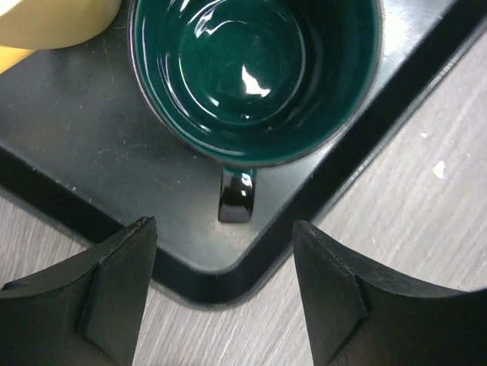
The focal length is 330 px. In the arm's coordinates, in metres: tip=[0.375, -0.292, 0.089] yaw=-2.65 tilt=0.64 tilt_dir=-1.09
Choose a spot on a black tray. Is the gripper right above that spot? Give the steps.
Black tray: at (81, 152)
Spot straight below the gripper: (224, 187)
Offset right in the picture ≈ -0.089 m
Offset up in the picture ≈ 0.024 m
Picture right, in the arm's axes = (cos(yaw), sin(yaw)) = (cos(-2.65), sin(-2.65)) = (-0.882, -0.472)
Picture up, in the arm's axes = (-sin(yaw), cos(yaw)) = (0.472, -0.882)
Move = offset right × picture right + offset up × picture up = -0.089 × (-0.882, -0.472) + 0.024 × (0.472, -0.882) = (0.090, 0.021) m
Target = tip + move = (0.375, -0.292) + (0.090, 0.021) = (0.465, -0.271) m
Length of the move = √(0.090² + 0.021²) = 0.092 m
Lined up (within 0.02 m)? 0.092 ≥ 0.02, so no
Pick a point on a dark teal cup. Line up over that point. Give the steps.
Dark teal cup: at (256, 76)
Spot straight below the gripper: (224, 187)
Offset right in the picture ≈ 0.020 m
Offset up in the picture ≈ 0.069 m
Picture right, in the arm's axes = (cos(yaw), sin(yaw)) = (cos(-2.65), sin(-2.65)) = (-0.882, -0.472)
Picture up, in the arm's axes = (-sin(yaw), cos(yaw)) = (0.472, -0.882)
Move = offset right × picture right + offset up × picture up = 0.020 × (-0.882, -0.472) + 0.069 × (0.472, -0.882) = (0.015, -0.070) m
Target = tip + move = (0.375, -0.292) + (0.015, -0.070) = (0.390, -0.362) m
Length of the move = √(0.015² + (-0.070)²) = 0.072 m
Lined up already (within 0.02 m)? 0.072 ≥ 0.02, so no
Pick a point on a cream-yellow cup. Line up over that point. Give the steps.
Cream-yellow cup: at (5, 23)
Spot straight below the gripper: (224, 187)
Offset right in the picture ≈ -0.063 m
Offset up in the picture ≈ 0.077 m
Picture right, in the arm's axes = (cos(yaw), sin(yaw)) = (cos(-2.65), sin(-2.65)) = (-0.882, -0.472)
Picture up, in the arm's axes = (-sin(yaw), cos(yaw)) = (0.472, -0.882)
Move = offset right × picture right + offset up × picture up = -0.063 × (-0.882, -0.472) + 0.077 × (0.472, -0.882) = (0.092, -0.038) m
Target = tip + move = (0.375, -0.292) + (0.092, -0.038) = (0.467, -0.330) m
Length of the move = √(0.092² + (-0.038)²) = 0.100 m
Lined up already (within 0.02 m)? 0.100 ≥ 0.02, so no
